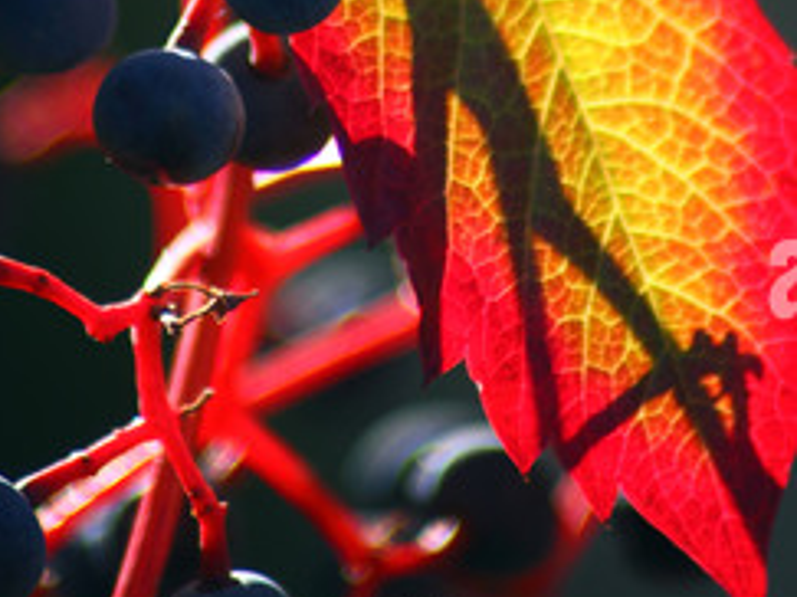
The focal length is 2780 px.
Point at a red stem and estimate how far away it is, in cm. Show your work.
Location: (178, 444)
Endpoints: (142, 309), (224, 578)
Span in pixels = √((224 − 142)² + (578 − 309)²) = 281 px
True span ≈ 1.3 cm
Distance from the camera = focal length × true span ÷ span in pixels = 2780 × 1.3 ÷ 281 = 12.9 cm
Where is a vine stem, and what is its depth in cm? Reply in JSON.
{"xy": [188, 391], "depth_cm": 13.7}
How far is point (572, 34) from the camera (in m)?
0.139
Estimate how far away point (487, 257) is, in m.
0.134
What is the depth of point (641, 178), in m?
0.137
